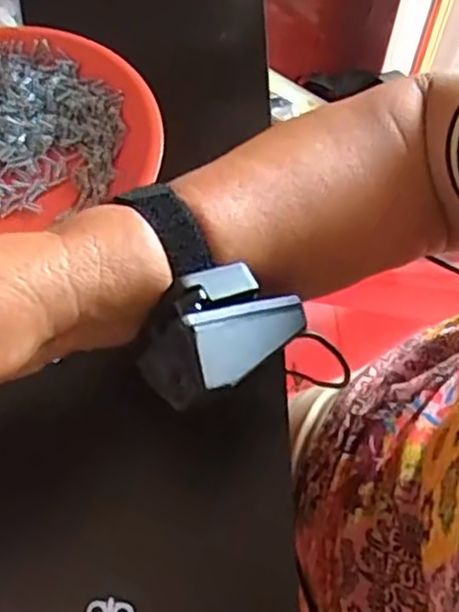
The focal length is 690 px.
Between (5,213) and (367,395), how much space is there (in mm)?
234

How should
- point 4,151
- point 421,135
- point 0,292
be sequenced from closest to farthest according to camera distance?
point 0,292, point 421,135, point 4,151

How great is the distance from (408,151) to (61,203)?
18.8cm

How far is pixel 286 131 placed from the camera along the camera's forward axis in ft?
1.025

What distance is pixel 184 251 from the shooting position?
26.6 cm

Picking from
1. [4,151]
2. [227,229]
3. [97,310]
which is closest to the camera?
[97,310]

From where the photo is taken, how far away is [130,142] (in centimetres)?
38.3

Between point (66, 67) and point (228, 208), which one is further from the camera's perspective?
point (66, 67)

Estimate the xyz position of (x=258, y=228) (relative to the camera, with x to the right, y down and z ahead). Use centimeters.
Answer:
(1.2, -3.2, 28.3)

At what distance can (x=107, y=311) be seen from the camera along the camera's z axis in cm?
25.3

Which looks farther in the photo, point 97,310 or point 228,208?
point 228,208

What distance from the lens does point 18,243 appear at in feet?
0.792

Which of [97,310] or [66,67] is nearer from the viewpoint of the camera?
[97,310]

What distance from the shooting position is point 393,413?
400 millimetres

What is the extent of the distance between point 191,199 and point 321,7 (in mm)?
599

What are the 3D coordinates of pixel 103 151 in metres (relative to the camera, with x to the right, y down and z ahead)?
(-0.072, -0.089, 0.388)

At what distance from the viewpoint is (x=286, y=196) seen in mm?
293

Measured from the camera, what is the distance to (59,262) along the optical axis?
24.0cm

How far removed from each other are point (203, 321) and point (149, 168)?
15.0 centimetres

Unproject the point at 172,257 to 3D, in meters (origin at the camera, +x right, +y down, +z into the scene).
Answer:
(-0.022, -0.019, 0.263)

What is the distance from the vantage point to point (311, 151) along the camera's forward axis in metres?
0.304

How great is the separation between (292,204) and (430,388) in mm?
154
